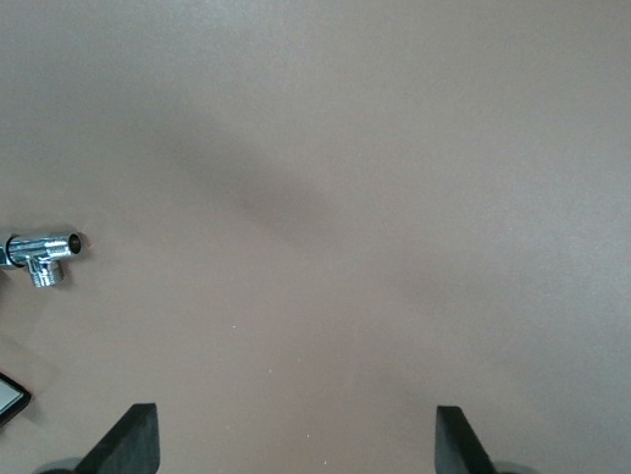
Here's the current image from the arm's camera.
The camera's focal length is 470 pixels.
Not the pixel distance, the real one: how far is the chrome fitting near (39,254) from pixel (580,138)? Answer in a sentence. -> A string stretched from the chrome fitting near (39,254) to pixel (580,138) would measure 366 mm.
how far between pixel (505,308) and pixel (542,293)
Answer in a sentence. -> Measured in 3D, the distance from pixel (505,308) to pixel (542,293) is 25 mm.
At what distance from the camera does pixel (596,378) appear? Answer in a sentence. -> The estimated depth of pixel (596,378) from the camera is 316 mm.
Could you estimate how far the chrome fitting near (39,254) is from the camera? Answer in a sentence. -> The chrome fitting near (39,254) has a depth from the camera of 332 mm.
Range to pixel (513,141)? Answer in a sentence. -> Pixel (513,141) appears at a camera distance of 295 mm.
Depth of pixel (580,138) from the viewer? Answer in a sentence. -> The z-distance from the camera to pixel (580,138) is 289 mm.
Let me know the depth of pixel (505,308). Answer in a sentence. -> The estimated depth of pixel (505,308) from the camera is 315 mm.
